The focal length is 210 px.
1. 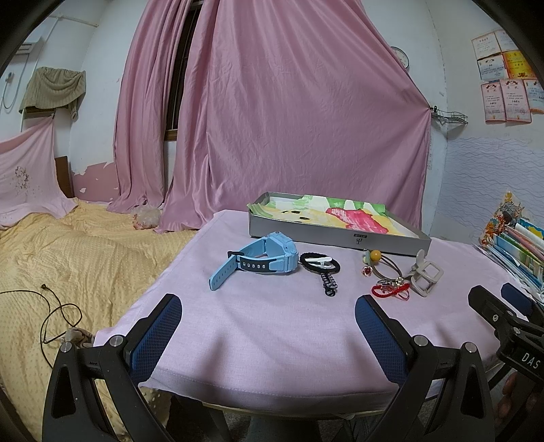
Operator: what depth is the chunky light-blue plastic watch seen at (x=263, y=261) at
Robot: The depth at the chunky light-blue plastic watch seen at (x=263, y=261) is 235 mm.
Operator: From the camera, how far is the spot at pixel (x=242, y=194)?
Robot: From the viewpoint of this photo, the spot at pixel (x=242, y=194) is 1072 mm away.
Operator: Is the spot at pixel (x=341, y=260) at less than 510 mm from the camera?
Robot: Yes.
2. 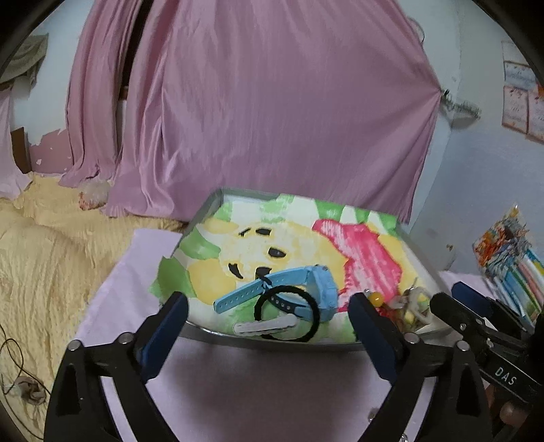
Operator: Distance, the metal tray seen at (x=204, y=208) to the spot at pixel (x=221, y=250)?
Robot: distance from the metal tray seen at (x=204, y=208) to the spot at pixel (x=221, y=250) is roughly 69 mm
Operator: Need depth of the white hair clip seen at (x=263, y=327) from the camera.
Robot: Seen from the camera, the white hair clip seen at (x=263, y=327) lies at a depth of 160 mm.
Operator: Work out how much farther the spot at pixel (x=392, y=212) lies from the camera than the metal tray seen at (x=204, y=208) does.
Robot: How much farther the spot at pixel (x=392, y=212) is than the metal tray seen at (x=204, y=208) from the camera: 783 mm.
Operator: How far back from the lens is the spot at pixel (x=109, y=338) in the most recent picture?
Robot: The camera is separated from the spot at pixel (x=109, y=338) in the most recent picture by 123 mm.
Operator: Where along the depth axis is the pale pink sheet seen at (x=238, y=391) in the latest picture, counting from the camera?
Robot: Relative to the camera, the pale pink sheet seen at (x=238, y=391) in the latest picture sits at a depth of 122 mm.
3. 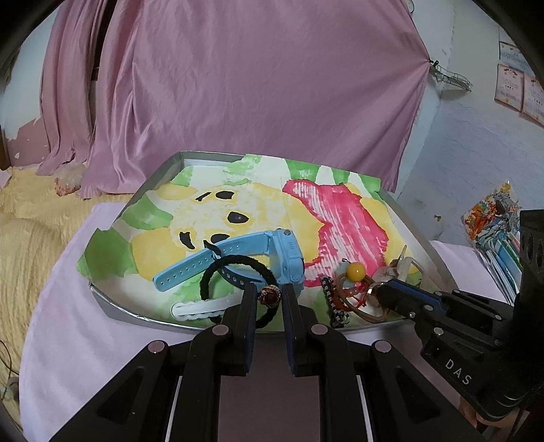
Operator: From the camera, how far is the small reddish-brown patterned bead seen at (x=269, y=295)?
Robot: The small reddish-brown patterned bead seen at (x=269, y=295) appears at a camera distance of 126 mm.
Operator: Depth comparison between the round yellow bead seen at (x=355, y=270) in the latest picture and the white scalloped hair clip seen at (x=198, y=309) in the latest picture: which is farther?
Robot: Checking the round yellow bead seen at (x=355, y=270) in the latest picture against the white scalloped hair clip seen at (x=198, y=309) in the latest picture, the farther from the camera turns out to be the round yellow bead.
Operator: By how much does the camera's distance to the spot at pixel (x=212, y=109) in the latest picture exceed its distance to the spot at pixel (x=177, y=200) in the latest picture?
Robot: Along the optical axis, the spot at pixel (x=212, y=109) in the latest picture lies beyond the spot at pixel (x=177, y=200) in the latest picture by 470 mm.
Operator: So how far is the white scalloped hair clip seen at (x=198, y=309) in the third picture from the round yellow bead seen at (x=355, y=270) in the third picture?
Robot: distance from the white scalloped hair clip seen at (x=198, y=309) in the third picture to the round yellow bead seen at (x=355, y=270) in the third picture is roughly 130 mm
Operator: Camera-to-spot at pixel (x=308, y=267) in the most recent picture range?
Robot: From the lens, the spot at pixel (x=308, y=267) in the most recent picture is about 193 mm away.
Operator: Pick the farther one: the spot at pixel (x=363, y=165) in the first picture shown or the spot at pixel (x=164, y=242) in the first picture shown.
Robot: Seen from the camera, of the spot at pixel (x=363, y=165) in the first picture shown and the spot at pixel (x=164, y=242) in the first picture shown the further one is the spot at pixel (x=363, y=165) in the first picture shown.
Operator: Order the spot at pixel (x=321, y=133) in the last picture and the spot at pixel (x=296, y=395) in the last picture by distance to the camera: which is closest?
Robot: Weighing the spot at pixel (x=321, y=133) in the last picture against the spot at pixel (x=296, y=395) in the last picture for camera distance, the nearer is the spot at pixel (x=296, y=395) in the last picture.
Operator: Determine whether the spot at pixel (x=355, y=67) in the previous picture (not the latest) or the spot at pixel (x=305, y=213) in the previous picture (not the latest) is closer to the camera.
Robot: Depth-wise, of the spot at pixel (x=355, y=67) in the previous picture (not the latest) and the spot at pixel (x=305, y=213) in the previous picture (not the latest), the nearer is the spot at pixel (x=305, y=213) in the previous picture (not the latest).
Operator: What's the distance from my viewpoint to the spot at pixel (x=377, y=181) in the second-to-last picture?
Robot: Looking through the camera, the spot at pixel (x=377, y=181) in the second-to-last picture is about 922 mm away.
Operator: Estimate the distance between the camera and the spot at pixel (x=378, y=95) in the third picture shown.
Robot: The spot at pixel (x=378, y=95) in the third picture shown appears at a camera distance of 721 mm.
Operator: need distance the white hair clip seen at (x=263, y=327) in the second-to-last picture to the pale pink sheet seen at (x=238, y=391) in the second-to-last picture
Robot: Measured point to point, the white hair clip seen at (x=263, y=327) in the second-to-last picture and the pale pink sheet seen at (x=238, y=391) in the second-to-last picture are 58 mm apart.
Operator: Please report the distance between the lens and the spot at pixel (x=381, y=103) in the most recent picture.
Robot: The depth at the spot at pixel (x=381, y=103) in the most recent picture is 743 mm.
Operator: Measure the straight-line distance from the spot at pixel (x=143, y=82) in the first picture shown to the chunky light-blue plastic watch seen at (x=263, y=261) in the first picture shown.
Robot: The distance of the spot at pixel (x=143, y=82) in the first picture shown from the chunky light-blue plastic watch seen at (x=263, y=261) in the first picture shown is about 1678 mm.
